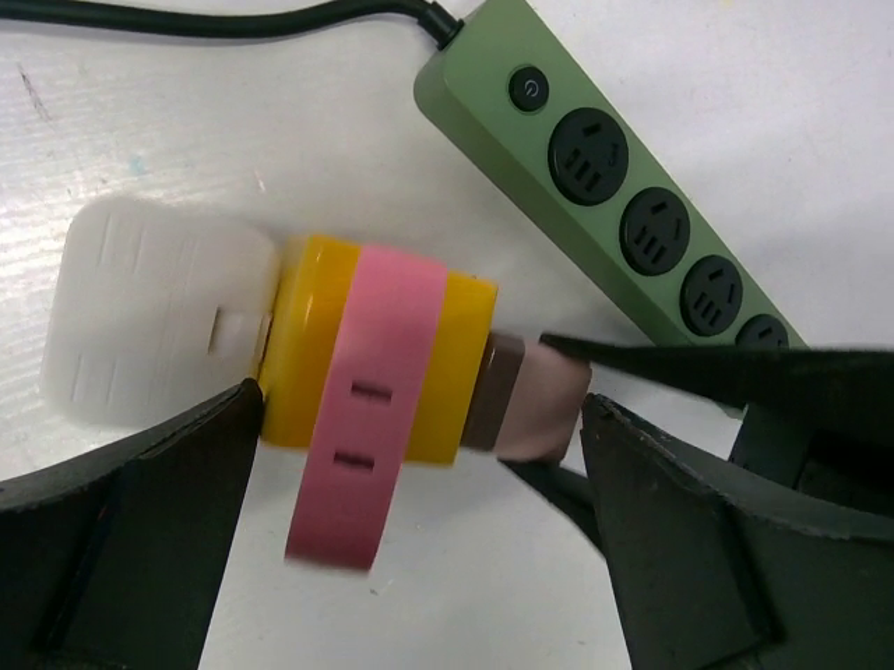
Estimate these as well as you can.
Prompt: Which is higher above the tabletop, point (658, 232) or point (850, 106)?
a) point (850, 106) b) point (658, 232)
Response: b

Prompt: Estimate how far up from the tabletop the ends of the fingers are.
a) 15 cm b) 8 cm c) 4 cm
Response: b

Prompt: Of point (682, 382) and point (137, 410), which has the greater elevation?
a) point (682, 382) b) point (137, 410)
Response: a

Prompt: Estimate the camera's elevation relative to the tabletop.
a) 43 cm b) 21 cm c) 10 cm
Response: b

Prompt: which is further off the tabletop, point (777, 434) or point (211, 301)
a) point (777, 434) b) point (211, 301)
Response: a

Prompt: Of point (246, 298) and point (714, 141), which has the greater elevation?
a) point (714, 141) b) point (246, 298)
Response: b

